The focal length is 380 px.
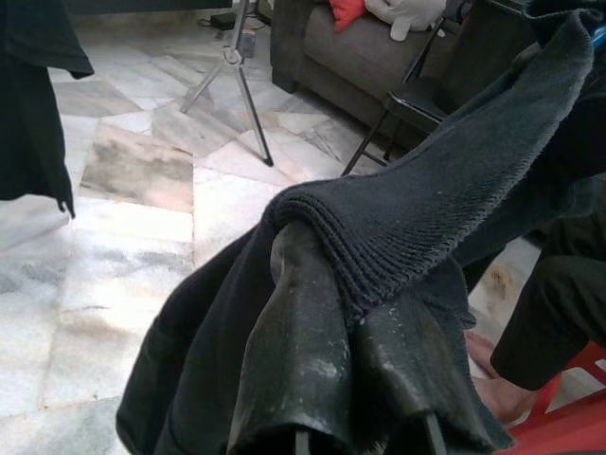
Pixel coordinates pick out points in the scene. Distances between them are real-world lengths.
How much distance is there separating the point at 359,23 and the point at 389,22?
0.360 feet

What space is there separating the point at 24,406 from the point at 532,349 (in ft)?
2.91

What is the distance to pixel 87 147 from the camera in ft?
3.70

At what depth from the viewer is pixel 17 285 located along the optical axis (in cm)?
78.2

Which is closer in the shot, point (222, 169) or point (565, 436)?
point (565, 436)

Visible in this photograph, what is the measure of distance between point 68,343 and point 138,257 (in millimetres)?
242

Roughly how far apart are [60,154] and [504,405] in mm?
1041

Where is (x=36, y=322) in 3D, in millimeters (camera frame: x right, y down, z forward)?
(-527, 180, 744)

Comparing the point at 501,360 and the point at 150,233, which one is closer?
the point at 501,360

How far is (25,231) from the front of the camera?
0.87m

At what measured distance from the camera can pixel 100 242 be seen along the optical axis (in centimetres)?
90.7

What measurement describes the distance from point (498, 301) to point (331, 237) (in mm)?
1259

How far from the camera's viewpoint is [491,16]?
897 millimetres

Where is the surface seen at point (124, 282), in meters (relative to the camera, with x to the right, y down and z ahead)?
(-0.404, 0.116, 0.854)

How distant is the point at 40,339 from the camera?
0.72 m

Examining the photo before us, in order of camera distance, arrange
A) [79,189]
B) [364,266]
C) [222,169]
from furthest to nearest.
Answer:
[222,169]
[79,189]
[364,266]

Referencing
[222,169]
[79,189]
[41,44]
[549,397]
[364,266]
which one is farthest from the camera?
[222,169]

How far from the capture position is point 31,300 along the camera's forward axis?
770 mm

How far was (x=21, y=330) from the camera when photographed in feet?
2.39

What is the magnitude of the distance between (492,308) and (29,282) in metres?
1.20

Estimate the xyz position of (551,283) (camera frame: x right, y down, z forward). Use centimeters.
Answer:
(39.5, 8.4, 60.6)

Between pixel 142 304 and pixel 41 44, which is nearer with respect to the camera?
pixel 41 44

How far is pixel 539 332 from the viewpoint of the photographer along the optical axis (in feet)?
2.12
